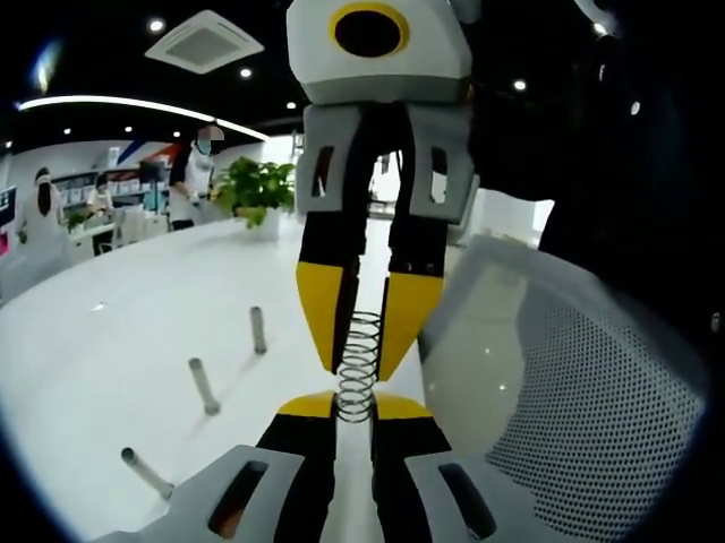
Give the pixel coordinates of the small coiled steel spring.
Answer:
(359, 358)

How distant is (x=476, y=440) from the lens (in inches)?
6.01

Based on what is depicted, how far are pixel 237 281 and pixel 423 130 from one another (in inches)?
18.72

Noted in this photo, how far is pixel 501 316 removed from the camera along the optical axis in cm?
22.5

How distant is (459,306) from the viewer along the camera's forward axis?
0.982 feet

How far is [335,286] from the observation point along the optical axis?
3.72 inches

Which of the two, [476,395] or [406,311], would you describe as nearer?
[406,311]

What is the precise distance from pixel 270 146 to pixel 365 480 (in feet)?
18.42

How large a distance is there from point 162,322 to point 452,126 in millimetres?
413

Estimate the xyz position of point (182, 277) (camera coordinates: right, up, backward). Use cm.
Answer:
(-41.2, 0.6, -45.0)

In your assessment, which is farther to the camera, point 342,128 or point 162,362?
point 162,362

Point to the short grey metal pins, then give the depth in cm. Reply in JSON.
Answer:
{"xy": [202, 384], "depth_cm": 15.1}

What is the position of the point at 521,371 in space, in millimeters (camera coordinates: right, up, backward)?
(140, -79, -163)

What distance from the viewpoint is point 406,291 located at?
88mm

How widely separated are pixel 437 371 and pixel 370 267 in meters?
0.39

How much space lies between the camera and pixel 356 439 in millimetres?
164

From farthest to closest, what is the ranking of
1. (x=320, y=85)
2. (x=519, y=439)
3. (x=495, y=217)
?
(x=495, y=217) > (x=519, y=439) > (x=320, y=85)

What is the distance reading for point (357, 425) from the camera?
0.18m

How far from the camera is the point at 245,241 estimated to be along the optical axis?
33.13 inches
